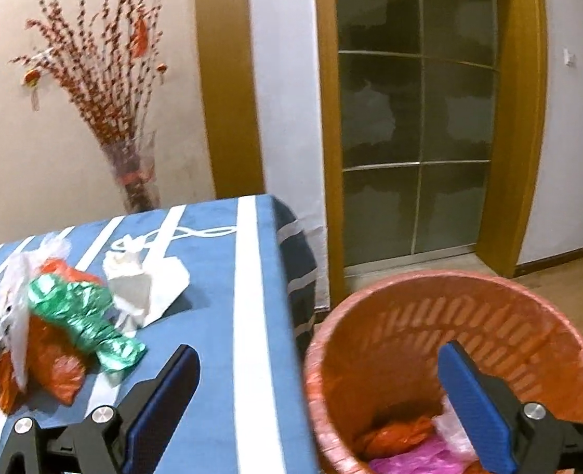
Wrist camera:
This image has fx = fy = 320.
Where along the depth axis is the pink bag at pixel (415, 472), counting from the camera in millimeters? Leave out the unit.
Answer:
305
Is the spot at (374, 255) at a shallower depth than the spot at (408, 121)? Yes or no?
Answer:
No
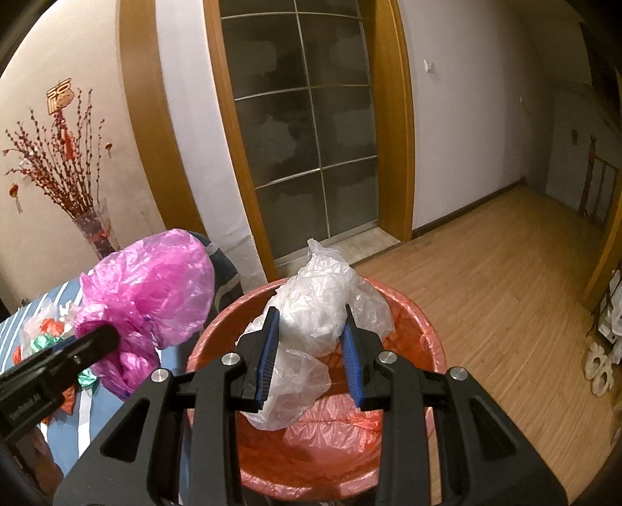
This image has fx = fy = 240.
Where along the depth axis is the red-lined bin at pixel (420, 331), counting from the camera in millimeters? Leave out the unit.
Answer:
233
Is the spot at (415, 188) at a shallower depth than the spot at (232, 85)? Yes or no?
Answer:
No
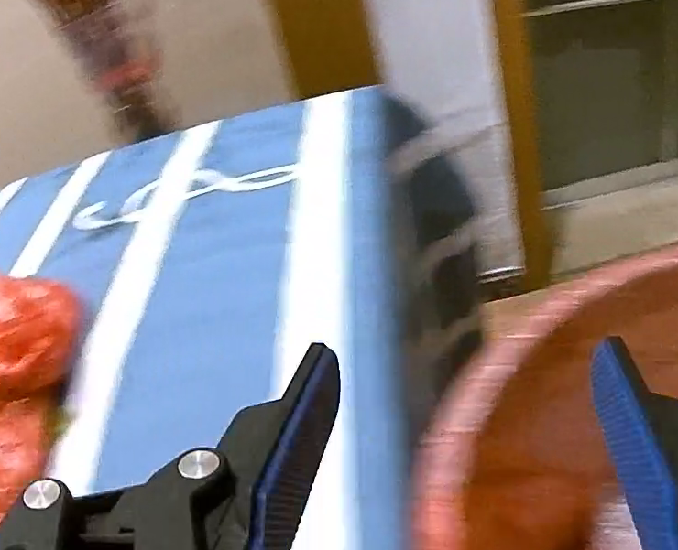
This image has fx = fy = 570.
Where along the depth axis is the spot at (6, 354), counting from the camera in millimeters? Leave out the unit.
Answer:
270
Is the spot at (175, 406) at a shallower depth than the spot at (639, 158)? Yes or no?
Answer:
Yes
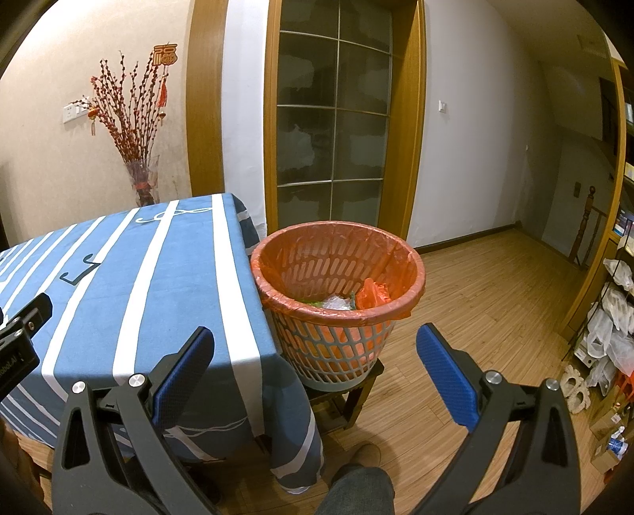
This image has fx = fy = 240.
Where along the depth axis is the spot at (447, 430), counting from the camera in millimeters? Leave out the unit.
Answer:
716
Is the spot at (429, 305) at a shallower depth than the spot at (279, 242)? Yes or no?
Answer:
No
